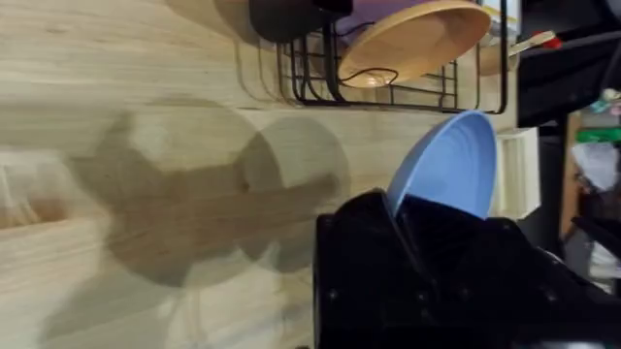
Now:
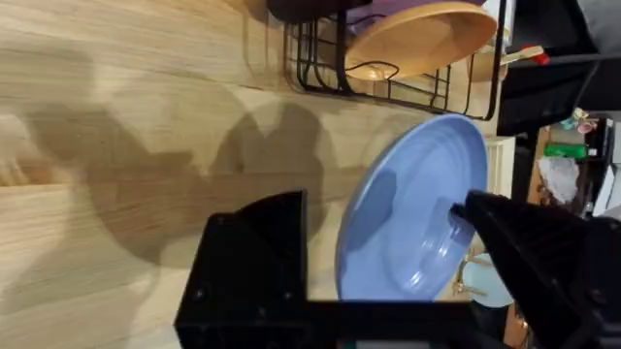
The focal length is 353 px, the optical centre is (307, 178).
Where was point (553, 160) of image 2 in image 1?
[588, 146]
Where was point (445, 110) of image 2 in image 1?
[456, 107]
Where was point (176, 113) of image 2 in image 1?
[176, 142]
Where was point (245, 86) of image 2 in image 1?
[243, 108]
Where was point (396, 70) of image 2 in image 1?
[395, 74]
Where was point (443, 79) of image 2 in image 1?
[450, 76]
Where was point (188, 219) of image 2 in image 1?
[198, 242]
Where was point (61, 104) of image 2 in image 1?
[67, 145]
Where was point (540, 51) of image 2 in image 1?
[551, 36]
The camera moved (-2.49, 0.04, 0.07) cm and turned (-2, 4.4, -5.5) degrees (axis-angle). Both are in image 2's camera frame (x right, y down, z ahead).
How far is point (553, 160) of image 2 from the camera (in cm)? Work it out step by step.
Same point in image 1: (588, 146)
Lens distortion: small
Corrected for the turn = (588, 146) rotated by (2, -4.4, 5.5) degrees = (549, 160)
Disparity in x = 549 - 553 = -4 px, too small to triangulate
Depth by eye ~ 188.2 cm
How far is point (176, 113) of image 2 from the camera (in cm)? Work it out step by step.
Same point in image 1: (176, 142)
Lens distortion: small
Corrected for the turn = (176, 142) rotated by (2, -4.4, 5.5) degrees = (148, 114)
Disparity in x = 148 - 176 = -28 px
Pixels from centre = 148 - 307 = -159 px
Depth = (focal length * move right - pixels from centre * move ahead) / disparity = (353 * (-2.49) - (-159) * 0.07) / (-28) = (-878.97 - (-11.13)) / (-28) = -867.84 / (-28) = 31.0 cm
